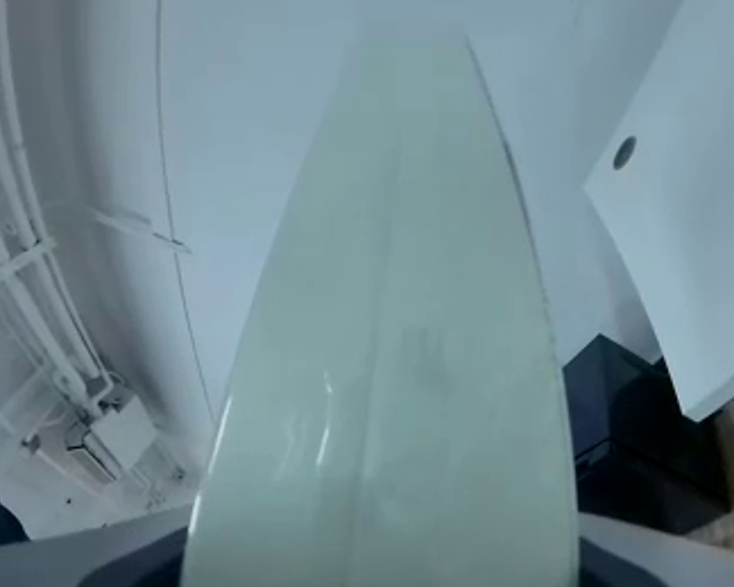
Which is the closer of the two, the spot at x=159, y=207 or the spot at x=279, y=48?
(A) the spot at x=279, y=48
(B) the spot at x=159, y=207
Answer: (A)
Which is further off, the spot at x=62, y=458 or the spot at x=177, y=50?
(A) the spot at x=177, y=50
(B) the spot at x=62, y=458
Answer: (B)
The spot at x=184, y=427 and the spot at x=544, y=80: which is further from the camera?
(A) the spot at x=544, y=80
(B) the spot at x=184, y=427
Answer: (B)
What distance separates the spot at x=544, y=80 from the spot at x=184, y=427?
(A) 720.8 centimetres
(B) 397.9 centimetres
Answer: (B)
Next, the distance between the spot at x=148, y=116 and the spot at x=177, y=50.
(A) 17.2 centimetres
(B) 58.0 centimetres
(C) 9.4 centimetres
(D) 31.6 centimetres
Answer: (D)
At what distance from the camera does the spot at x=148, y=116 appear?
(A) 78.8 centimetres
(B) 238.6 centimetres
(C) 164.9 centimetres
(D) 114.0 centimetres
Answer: (D)
